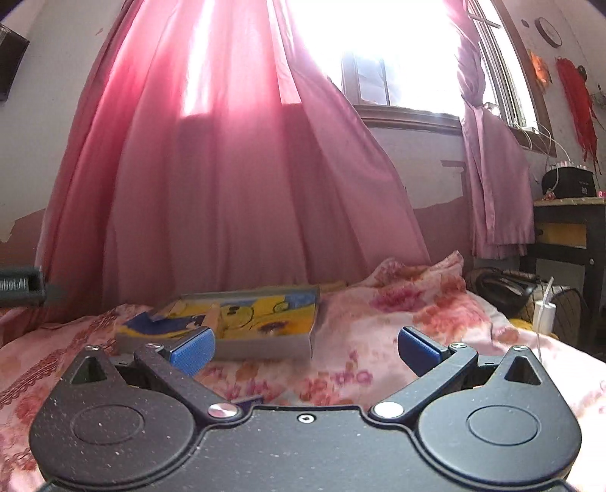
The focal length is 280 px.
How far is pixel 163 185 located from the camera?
693 millimetres

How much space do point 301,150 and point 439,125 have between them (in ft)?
1.503

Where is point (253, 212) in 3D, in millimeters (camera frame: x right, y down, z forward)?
(-134, -128, 718)

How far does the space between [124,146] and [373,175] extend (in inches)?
24.38

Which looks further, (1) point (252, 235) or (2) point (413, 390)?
(1) point (252, 235)

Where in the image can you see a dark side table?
(568, 234)

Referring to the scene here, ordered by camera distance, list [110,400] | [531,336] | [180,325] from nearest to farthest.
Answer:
[110,400] < [531,336] < [180,325]

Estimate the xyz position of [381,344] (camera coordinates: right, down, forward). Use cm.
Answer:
(11.2, 12.2, 39.8)

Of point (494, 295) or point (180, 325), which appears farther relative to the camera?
point (494, 295)

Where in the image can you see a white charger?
(543, 312)

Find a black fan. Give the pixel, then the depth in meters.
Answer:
(507, 291), 0.546 meters

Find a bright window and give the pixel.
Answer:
[397, 68]

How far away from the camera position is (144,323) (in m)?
0.495

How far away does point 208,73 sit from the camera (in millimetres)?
681

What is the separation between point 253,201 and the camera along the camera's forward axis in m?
0.711

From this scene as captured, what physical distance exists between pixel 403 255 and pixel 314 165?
34.6cm

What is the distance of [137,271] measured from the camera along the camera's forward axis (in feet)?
2.210

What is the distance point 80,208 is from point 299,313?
616 mm

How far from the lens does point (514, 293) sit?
1.708ft

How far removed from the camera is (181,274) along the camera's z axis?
0.757m

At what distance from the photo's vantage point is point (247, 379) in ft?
1.188
